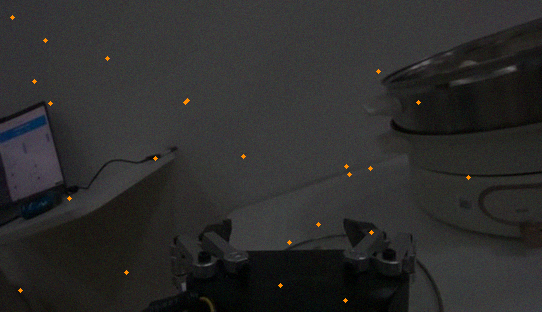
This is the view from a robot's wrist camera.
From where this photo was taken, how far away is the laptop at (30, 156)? about 75.6 centimeters
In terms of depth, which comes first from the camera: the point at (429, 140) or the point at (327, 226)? the point at (429, 140)
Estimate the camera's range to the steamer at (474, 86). about 29.3 centimeters
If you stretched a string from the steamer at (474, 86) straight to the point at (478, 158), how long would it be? about 8.3 centimeters
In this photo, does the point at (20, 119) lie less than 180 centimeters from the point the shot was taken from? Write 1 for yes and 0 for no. 1
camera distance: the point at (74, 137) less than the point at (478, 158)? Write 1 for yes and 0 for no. 0
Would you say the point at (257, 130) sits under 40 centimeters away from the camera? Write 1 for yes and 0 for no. 0
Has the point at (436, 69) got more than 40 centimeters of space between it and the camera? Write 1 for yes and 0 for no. 1
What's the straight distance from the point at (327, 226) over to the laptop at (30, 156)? about 80.9 centimeters
